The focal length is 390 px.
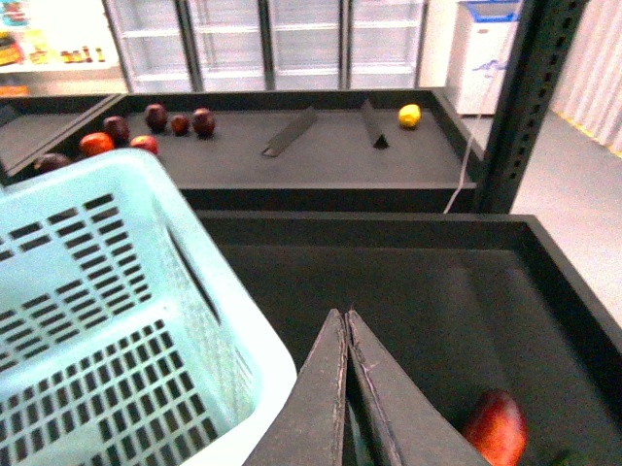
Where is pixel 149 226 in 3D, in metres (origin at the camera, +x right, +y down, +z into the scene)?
(-0.159, -0.011, 0.379)

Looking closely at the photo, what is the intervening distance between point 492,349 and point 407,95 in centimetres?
105.0

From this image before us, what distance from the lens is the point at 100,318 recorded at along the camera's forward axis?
42.4 cm

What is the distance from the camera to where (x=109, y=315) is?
41.8 cm

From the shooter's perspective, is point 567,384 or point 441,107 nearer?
point 567,384

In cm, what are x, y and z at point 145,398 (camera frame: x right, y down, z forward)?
(-16.9, 16.4, 39.1)

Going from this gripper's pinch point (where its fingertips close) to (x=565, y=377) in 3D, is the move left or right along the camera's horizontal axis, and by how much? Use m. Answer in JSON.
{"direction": "right", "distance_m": 0.348}

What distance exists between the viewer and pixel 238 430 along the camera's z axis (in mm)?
178

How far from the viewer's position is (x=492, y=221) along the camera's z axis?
72.2cm

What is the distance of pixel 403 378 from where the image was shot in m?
0.073

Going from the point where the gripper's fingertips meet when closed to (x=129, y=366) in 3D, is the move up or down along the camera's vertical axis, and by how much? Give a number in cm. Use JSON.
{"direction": "down", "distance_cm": 11.6}

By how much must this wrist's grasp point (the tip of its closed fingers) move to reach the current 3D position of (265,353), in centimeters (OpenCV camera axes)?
(-3.2, 4.0, 10.8)

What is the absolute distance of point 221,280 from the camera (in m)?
0.247

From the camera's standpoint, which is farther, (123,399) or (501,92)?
(501,92)

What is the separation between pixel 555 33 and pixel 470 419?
54.7 cm

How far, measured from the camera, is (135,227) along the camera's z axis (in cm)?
37.7

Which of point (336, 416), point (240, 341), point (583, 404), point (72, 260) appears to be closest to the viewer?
point (336, 416)

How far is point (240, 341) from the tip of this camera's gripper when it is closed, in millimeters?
132

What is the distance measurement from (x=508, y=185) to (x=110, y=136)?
1101 mm

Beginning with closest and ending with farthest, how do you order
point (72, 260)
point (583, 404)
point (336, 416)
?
point (336, 416) < point (72, 260) < point (583, 404)

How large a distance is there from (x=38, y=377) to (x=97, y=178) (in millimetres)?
224

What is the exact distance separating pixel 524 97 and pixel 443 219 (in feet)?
0.791

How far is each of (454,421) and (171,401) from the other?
0.340m

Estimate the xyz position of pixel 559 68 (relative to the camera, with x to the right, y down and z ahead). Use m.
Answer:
(0.380, -0.259, 0.586)

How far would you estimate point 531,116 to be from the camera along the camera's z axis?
24.87 inches

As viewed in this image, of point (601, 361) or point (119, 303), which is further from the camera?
point (601, 361)

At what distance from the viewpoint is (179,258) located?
335 millimetres
